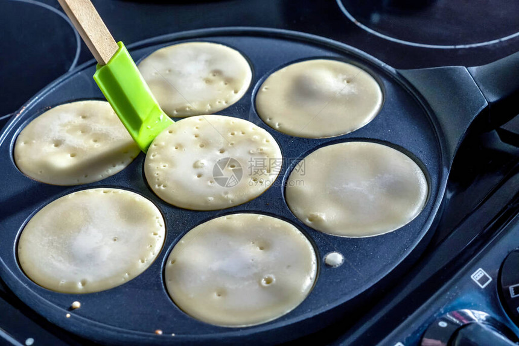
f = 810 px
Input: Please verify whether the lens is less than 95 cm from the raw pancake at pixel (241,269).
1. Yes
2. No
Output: 1.
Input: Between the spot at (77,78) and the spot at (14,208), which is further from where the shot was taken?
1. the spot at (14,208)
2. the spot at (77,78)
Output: 2.
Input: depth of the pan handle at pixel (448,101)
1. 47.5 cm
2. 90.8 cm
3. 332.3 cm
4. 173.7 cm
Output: 1.
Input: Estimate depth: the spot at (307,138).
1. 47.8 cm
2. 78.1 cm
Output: 1.
